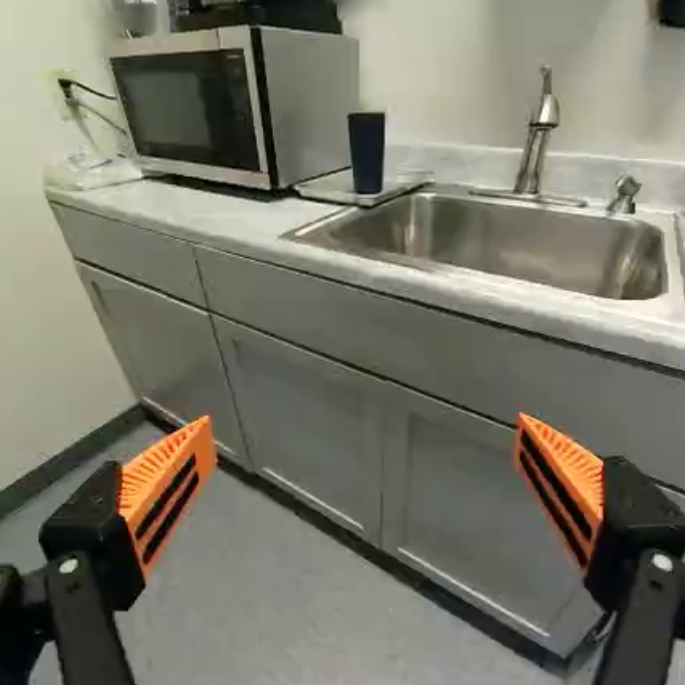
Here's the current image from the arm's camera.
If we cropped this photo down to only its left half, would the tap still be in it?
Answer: no
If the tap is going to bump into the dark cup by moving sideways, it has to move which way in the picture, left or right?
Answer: left
